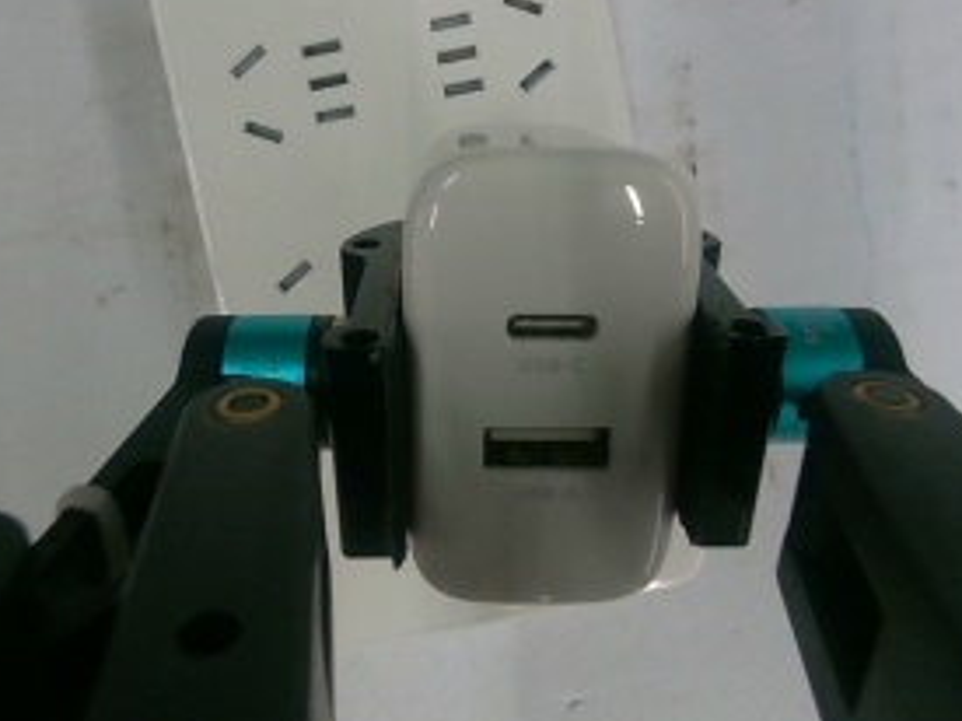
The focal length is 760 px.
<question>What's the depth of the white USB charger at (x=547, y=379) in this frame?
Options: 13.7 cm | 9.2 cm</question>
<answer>9.2 cm</answer>
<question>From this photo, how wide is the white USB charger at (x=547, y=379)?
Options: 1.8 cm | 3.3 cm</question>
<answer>3.3 cm</answer>
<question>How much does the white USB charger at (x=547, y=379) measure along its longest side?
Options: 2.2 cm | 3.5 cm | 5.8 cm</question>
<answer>5.8 cm</answer>
